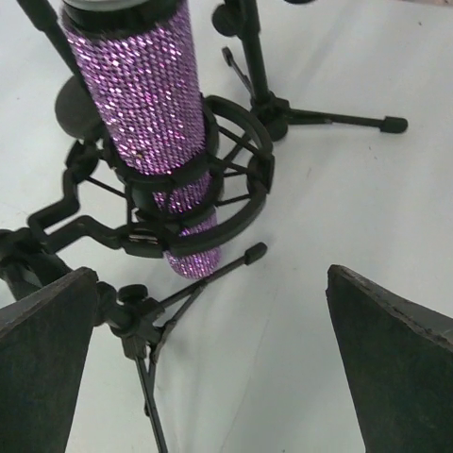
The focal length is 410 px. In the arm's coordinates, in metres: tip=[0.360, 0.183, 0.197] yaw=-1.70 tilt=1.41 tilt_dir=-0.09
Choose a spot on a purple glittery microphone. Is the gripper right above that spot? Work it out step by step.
Purple glittery microphone: at (130, 35)
Where the gripper would land: (273, 367)
Gap right in the image ~ -0.008 m
Gap up in the image ~ 0.050 m
Image right, in the arm's axes = (cos(yaw), sin(yaw)) = (cos(-1.70), sin(-1.70)) = (-0.129, -0.992)
Image up, in the arm's axes = (-sin(yaw), cos(yaw)) = (0.992, -0.129)
Move = gap right * image right + gap up * image up = -0.008 * (-0.129, -0.992) + 0.050 * (0.992, -0.129) = (0.051, 0.001) m
Goal = tip + move = (0.360, 0.183) + (0.051, 0.001) = (0.411, 0.184) m
Length of the move = sqrt(0.051**2 + 0.001**2) = 0.051 m
Lined up (within 0.02 m)? 0.051 >= 0.02, so no
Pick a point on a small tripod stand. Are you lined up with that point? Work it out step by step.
Small tripod stand: at (277, 108)
Where the gripper would land: (273, 367)
Gap right in the image ~ 0.025 m
Gap up in the image ~ 0.212 m
Image right, in the arm's axes = (cos(yaw), sin(yaw)) = (cos(-1.70), sin(-1.70)) = (-0.129, -0.992)
Image up, in the arm's axes = (-sin(yaw), cos(yaw)) = (0.992, -0.129)
Move = gap right * image right + gap up * image up = 0.025 * (-0.129, -0.992) + 0.212 * (0.992, -0.129) = (0.207, -0.052) m
Goal = tip + move = (0.360, 0.183) + (0.207, -0.052) = (0.567, 0.131) m
Length of the move = sqrt(0.207**2 + (-0.052)**2) = 0.213 m
Lined up (within 0.02 m)? 0.213 >= 0.02, so no
